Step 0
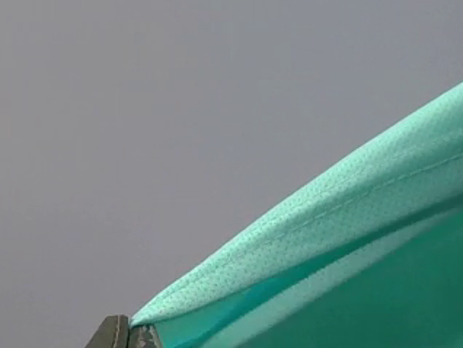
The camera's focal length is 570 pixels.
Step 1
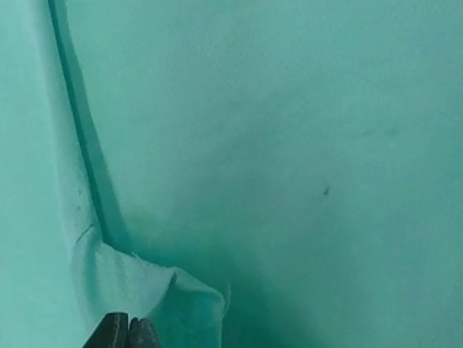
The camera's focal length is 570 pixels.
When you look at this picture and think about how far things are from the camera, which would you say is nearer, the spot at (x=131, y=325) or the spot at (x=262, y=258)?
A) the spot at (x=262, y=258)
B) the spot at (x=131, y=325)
B
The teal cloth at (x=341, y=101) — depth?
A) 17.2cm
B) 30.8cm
A
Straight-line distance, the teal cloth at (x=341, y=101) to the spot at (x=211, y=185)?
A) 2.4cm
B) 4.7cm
B
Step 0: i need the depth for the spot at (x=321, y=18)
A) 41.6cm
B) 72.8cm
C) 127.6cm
B
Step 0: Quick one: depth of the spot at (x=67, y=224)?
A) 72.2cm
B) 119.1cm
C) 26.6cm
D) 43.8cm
A
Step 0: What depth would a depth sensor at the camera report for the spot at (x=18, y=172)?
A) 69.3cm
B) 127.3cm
A
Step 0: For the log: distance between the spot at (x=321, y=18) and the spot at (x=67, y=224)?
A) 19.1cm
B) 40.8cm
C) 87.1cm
B
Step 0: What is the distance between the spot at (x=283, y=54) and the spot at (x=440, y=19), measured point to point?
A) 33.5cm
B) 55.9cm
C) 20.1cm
C
